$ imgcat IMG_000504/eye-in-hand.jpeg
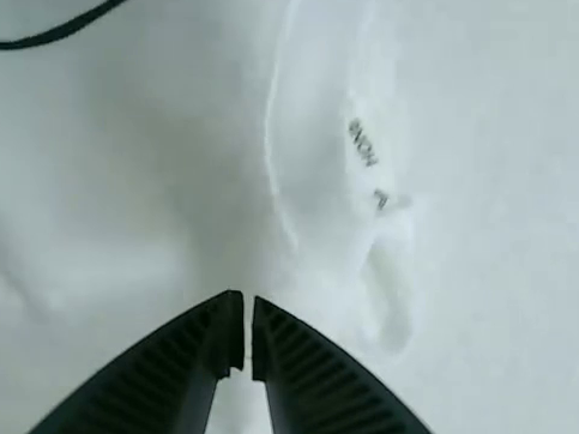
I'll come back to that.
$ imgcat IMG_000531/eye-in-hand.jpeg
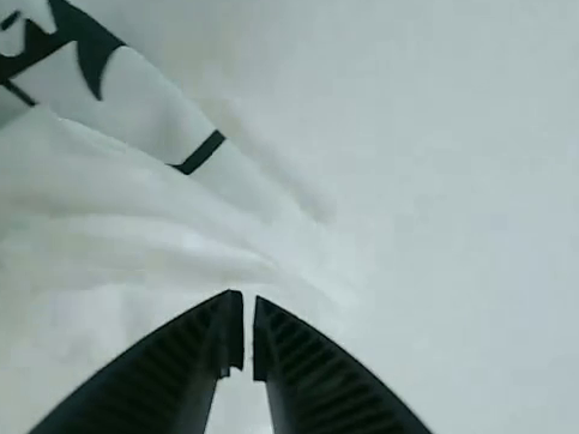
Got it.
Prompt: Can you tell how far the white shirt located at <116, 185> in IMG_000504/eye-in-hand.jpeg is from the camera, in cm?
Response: 15.8 cm

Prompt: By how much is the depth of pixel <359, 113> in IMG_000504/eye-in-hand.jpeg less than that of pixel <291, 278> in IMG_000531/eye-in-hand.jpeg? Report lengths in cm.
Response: 3.8 cm

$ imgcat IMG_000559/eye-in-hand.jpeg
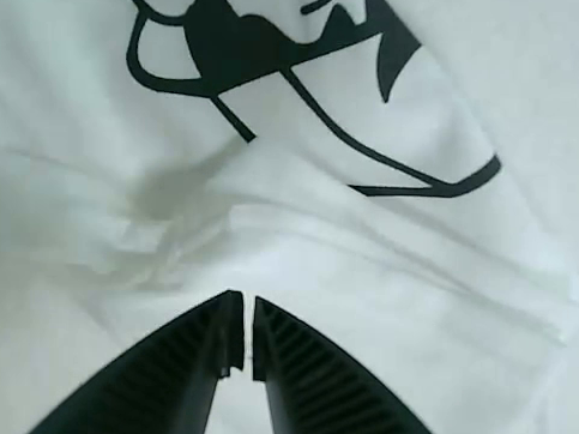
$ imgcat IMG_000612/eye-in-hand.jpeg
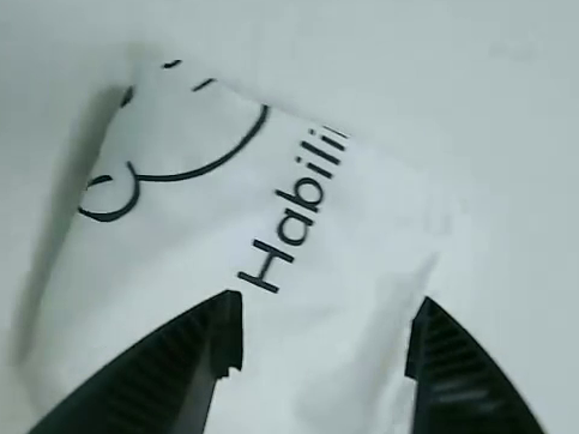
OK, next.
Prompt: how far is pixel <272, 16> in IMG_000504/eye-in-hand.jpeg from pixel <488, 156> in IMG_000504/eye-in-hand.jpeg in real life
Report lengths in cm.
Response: 7.7 cm

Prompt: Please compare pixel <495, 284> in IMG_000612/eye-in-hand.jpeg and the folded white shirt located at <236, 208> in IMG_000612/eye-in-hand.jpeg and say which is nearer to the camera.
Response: the folded white shirt located at <236, 208> in IMG_000612/eye-in-hand.jpeg

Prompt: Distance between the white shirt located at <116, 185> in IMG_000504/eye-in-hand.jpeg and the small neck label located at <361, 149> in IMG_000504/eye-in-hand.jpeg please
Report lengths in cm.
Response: 7.3 cm

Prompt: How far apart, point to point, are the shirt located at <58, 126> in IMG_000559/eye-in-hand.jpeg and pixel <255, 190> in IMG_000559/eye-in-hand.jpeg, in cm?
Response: 6.0 cm

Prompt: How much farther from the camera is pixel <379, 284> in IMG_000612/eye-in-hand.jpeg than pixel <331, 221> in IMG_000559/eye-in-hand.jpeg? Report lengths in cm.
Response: 5.0 cm

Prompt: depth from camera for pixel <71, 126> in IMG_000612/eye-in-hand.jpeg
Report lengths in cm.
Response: 21.1 cm

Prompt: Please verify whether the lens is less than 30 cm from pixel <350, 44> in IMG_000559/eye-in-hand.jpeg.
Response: yes

